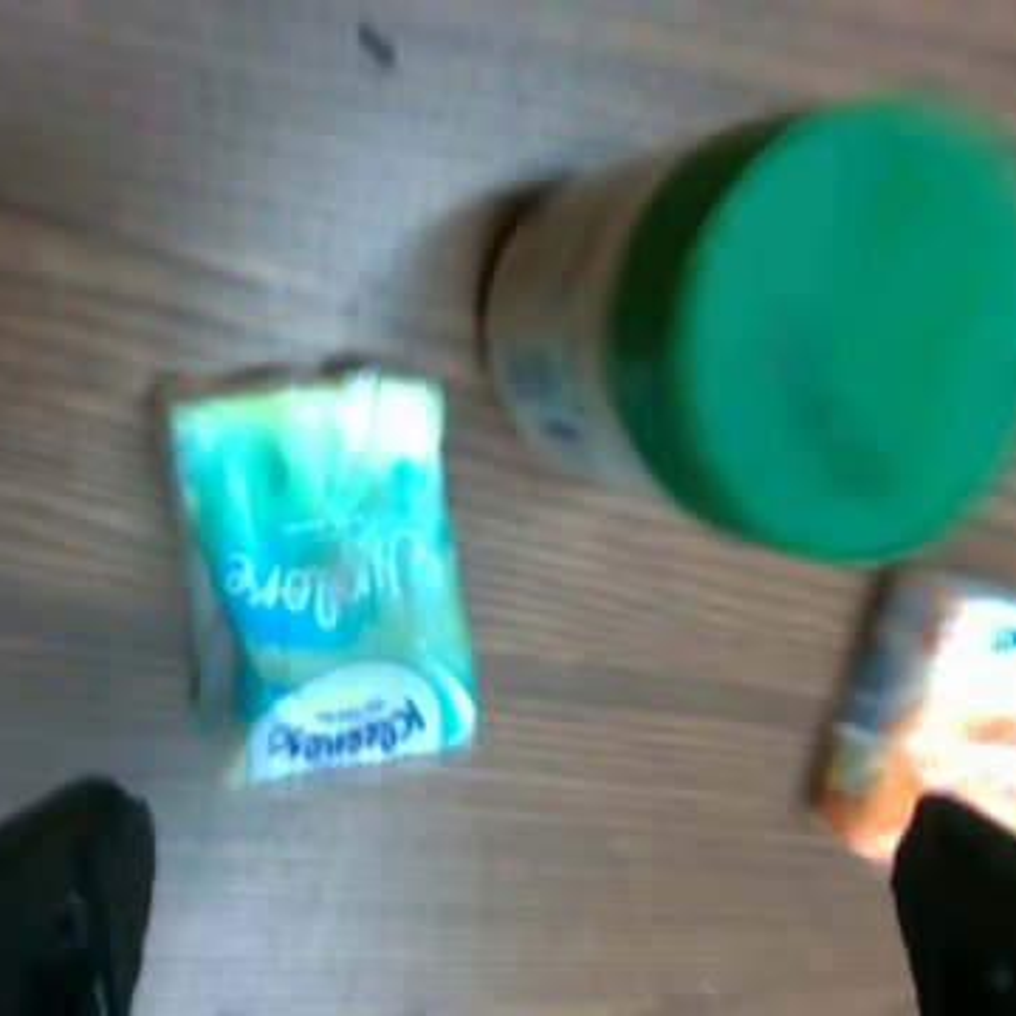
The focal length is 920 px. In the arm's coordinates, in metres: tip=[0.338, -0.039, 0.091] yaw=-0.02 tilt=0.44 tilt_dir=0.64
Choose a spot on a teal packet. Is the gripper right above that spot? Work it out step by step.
Teal packet: pixel (337, 687)
Going straight down, the gripper lands at: (366, 619)
Offset right in the picture ≈ -0.006 m
Offset up in the picture ≈ -0.012 m
Picture right, in the arm's axes = (cos(yaw), sin(yaw)) = (cos(-0.02), sin(-0.02)) = (1.000, -0.020)
Picture up, in the arm's axes = (-sin(yaw), cos(yaw)) = (0.020, 1.000)
Move = offset right * picture right + offset up * picture up = -0.006 * (1.000, -0.020) + (-0.012) * (0.020, 1.000) = (-0.006, -0.012) m
Target = tip + move = (0.338, -0.039) + (-0.006, -0.012) = (0.332, -0.051) m
Length of the move = sqrt((-0.006)^2 + (-0.012)^2) = 0.013 m
Lined up (within 0.02 m)? 0.013 < 0.02, so yes
